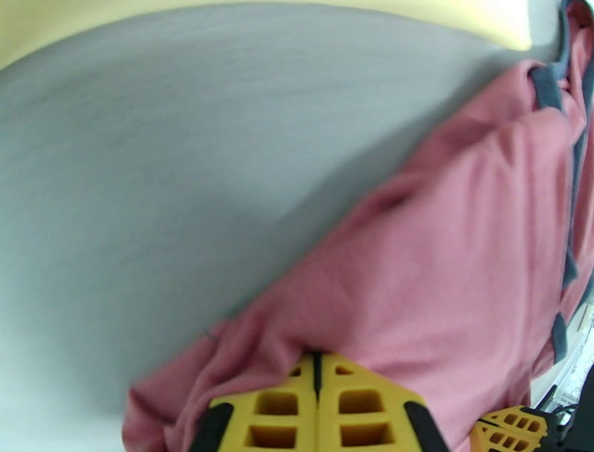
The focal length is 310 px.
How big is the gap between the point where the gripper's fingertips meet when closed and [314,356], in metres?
0.012

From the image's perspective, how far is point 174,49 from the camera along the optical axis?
65 mm

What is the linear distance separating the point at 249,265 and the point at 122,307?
3.8cm

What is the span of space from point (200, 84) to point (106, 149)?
1.14 inches

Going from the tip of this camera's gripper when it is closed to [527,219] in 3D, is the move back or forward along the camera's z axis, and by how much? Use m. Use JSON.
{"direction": "forward", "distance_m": 0.030}

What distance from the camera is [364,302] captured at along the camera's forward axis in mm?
84

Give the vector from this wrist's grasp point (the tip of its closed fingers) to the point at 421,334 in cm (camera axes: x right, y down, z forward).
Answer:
(3.8, -0.8, 0.9)

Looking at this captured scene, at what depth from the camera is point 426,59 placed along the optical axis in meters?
0.098

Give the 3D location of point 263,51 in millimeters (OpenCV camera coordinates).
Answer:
(-12, -46, 75)

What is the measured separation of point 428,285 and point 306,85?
0.238 feet

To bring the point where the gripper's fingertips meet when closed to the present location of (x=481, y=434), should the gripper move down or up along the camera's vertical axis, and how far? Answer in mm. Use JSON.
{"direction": "down", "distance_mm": 104}

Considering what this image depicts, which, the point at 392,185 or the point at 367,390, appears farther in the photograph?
the point at 392,185

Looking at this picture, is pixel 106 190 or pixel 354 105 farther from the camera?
pixel 354 105

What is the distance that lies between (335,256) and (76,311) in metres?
0.077

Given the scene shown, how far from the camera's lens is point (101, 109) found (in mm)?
60

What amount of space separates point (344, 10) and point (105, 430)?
16.4cm

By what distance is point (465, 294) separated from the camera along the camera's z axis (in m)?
0.106

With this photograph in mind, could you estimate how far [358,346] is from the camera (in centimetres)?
8.7

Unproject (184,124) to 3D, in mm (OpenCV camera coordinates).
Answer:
(-30, -24, 71)

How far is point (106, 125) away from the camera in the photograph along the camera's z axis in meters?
0.062

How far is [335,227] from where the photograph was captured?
9.4cm

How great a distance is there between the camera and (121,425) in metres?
0.072

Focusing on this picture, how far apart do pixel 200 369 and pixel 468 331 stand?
106mm

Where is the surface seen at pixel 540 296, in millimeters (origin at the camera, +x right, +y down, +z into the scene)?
(143, 47, 144)

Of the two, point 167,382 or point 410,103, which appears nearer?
point 167,382
